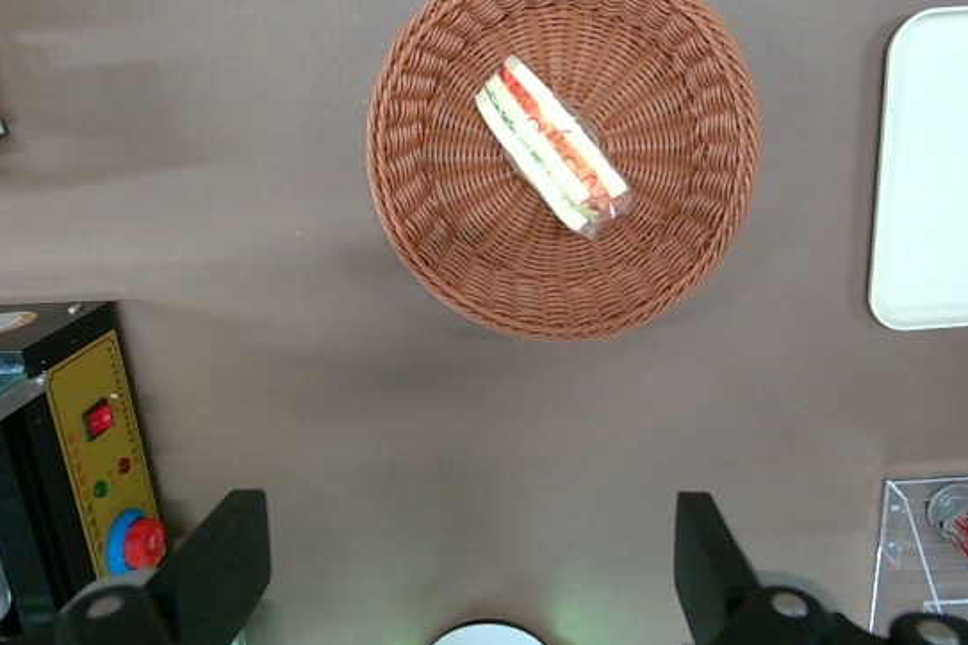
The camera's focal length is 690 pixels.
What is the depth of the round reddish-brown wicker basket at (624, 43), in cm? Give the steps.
Actual size ≈ 28.8 cm
Edges: (369, 141), (758, 141)
Apparent size = 758 - 369 = 389 px
Distance from the camera = focal length × actual size / apparent size = 690 × 28.8 / 389 = 51.1 cm
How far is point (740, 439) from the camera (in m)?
0.65
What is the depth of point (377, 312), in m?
0.61
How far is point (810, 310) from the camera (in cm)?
61.0
